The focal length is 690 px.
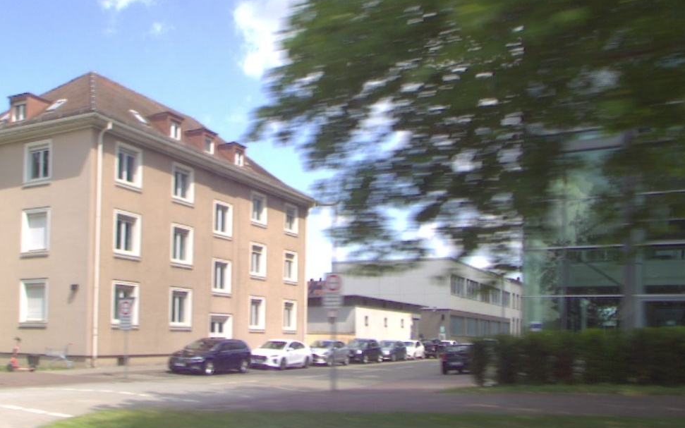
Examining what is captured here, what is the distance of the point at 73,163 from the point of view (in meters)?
28.7

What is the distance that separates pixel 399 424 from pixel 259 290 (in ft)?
99.7

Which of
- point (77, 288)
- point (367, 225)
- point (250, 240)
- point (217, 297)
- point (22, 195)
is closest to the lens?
point (367, 225)

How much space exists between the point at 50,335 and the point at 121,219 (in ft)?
19.0

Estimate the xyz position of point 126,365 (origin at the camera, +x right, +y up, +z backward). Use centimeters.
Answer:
(-958, -641, -2938)

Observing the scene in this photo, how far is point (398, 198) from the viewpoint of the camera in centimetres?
864

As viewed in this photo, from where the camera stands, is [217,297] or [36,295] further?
[217,297]

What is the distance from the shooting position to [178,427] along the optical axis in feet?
31.9

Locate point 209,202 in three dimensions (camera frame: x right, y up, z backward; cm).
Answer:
(-700, 64, -3598)

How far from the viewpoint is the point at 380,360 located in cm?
4582

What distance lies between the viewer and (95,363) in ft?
89.2

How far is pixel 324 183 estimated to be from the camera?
30.7 feet

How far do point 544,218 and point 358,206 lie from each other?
2.36 m

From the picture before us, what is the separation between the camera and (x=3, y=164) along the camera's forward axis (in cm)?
3064

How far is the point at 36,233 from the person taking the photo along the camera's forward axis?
29448 mm

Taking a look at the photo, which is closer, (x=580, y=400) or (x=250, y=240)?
(x=580, y=400)

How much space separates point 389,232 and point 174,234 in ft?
86.3

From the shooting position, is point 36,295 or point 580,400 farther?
point 36,295

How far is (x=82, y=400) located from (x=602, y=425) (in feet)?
35.9

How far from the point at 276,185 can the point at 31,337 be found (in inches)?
795

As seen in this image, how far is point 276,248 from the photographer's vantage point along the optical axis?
139 feet

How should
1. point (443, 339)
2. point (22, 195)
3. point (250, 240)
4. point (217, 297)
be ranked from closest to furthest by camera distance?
point (22, 195) < point (217, 297) < point (250, 240) < point (443, 339)

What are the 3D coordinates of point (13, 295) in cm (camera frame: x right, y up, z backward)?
(-1474, -341, -2926)
